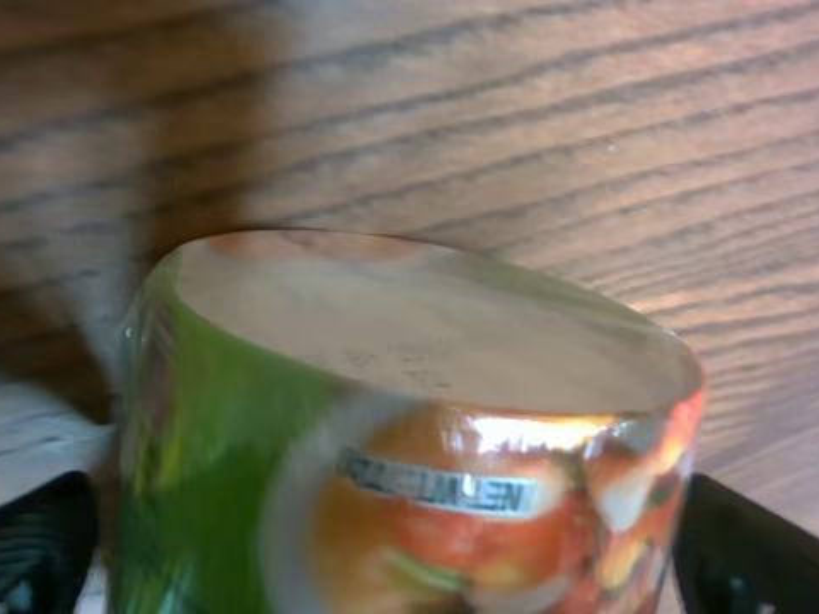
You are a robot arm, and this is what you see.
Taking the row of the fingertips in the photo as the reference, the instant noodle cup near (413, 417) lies above it.
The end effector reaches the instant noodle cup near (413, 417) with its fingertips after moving 0cm to the right, 4cm up and 2cm back.
